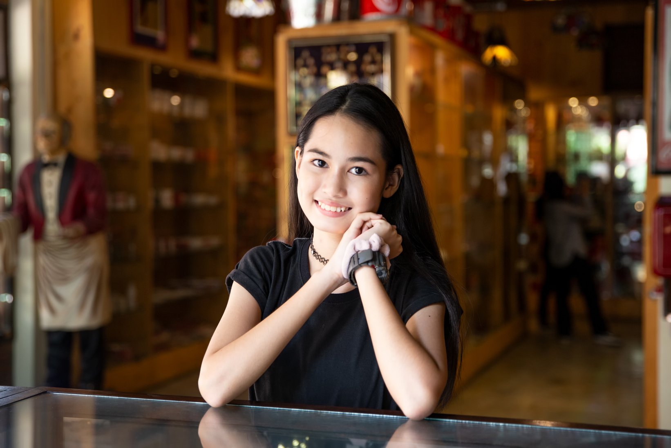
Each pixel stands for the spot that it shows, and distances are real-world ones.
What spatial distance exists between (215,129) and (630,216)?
498 cm

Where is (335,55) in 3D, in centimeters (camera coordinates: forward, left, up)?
(448, 0, 100)

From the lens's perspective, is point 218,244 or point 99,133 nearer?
point 99,133

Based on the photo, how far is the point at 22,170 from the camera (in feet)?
14.8

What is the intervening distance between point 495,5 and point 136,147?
4.63 metres

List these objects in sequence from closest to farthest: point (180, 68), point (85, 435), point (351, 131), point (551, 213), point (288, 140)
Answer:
point (85, 435) → point (351, 131) → point (288, 140) → point (180, 68) → point (551, 213)

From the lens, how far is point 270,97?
716cm

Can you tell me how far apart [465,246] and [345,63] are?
2.13 meters

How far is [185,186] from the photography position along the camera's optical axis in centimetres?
625

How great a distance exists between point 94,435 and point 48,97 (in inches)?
157

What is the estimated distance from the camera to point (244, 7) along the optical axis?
5.07 metres

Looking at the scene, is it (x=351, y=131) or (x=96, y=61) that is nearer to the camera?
(x=351, y=131)

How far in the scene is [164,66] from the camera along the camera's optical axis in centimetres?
566

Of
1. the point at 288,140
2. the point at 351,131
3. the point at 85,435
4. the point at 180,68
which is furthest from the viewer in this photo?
the point at 180,68

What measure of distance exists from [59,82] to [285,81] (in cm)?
150

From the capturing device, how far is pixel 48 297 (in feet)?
14.8

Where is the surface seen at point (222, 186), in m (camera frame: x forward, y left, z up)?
(6.40, 0.95, 0.32)

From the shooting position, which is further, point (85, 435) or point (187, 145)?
point (187, 145)

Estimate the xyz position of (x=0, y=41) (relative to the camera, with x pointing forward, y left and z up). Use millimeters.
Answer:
(4605, 2044, 1114)

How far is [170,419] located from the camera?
127 cm

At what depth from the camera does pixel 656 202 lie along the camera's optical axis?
3383mm

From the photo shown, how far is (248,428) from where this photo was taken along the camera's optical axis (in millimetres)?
1223

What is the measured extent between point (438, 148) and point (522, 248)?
10.4 feet
